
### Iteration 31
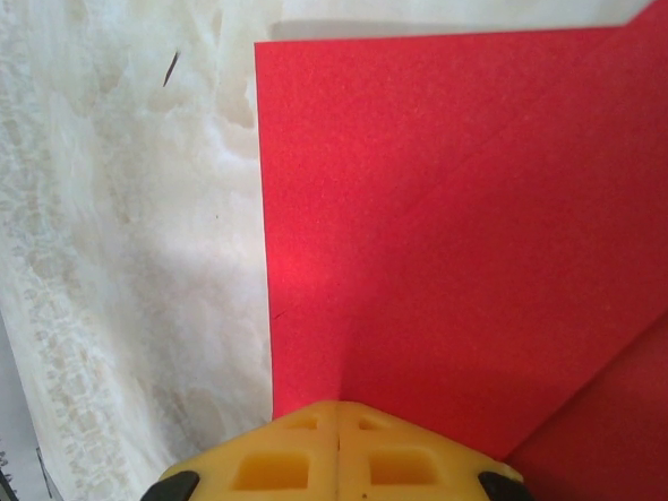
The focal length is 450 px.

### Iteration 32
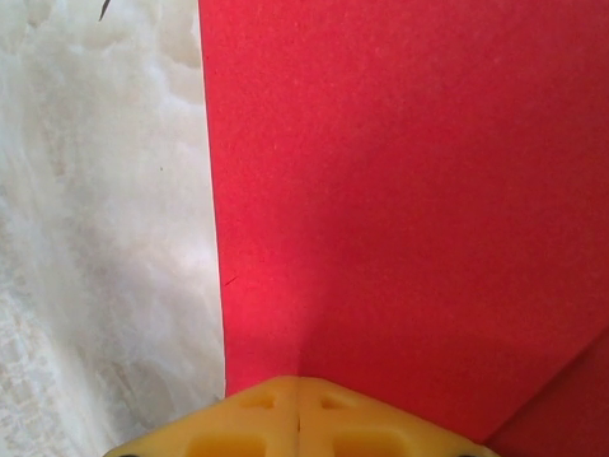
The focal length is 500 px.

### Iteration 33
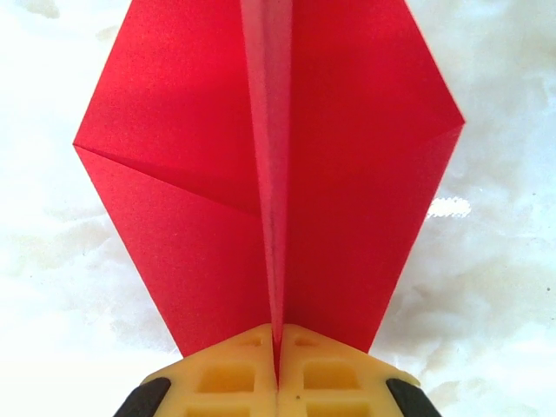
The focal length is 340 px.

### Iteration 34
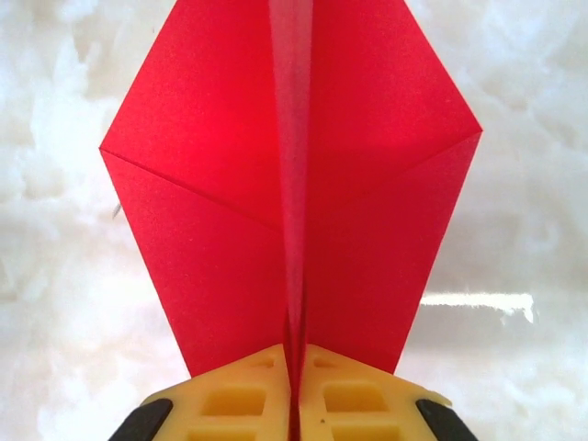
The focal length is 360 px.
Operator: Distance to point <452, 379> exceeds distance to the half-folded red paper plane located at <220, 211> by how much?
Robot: From the camera, point <452, 379> is more distant than the half-folded red paper plane located at <220, 211> by 37 mm.
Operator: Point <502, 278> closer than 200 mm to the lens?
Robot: Yep
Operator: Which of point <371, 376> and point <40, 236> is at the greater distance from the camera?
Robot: Of point <371, 376> and point <40, 236>, the one with the larger depth is point <40, 236>.
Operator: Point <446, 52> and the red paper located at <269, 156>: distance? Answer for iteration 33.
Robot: Straight-line distance, point <446, 52> to the red paper located at <269, 156>: 61 mm.
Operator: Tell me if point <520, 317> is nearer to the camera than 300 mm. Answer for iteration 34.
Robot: Yep
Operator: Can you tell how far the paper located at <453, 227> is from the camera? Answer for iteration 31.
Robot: The scene depth at the paper located at <453, 227> is 65 mm.
